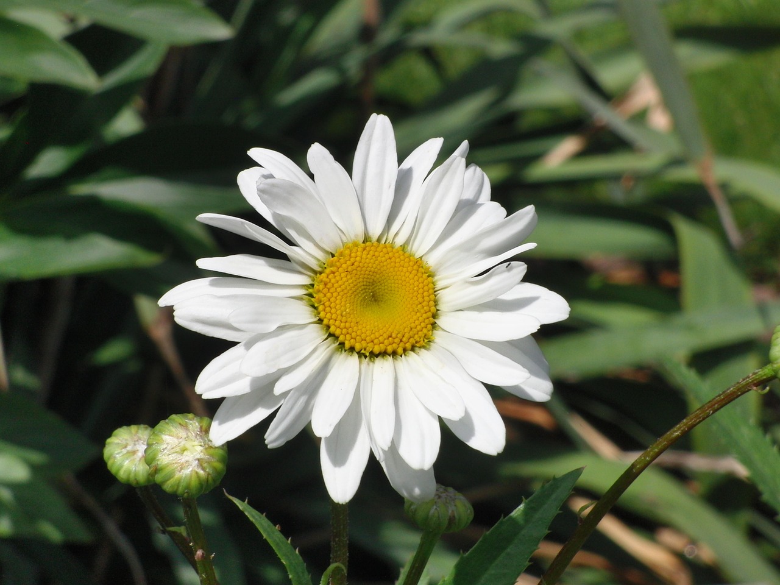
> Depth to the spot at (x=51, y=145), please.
31.3 cm.
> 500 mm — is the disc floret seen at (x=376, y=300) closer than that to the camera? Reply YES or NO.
YES.
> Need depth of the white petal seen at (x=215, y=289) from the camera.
20.3 cm.
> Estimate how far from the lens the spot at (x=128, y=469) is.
20.9 cm.
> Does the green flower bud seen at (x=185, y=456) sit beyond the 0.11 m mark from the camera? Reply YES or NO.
YES.
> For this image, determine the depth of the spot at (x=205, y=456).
20.5 cm.
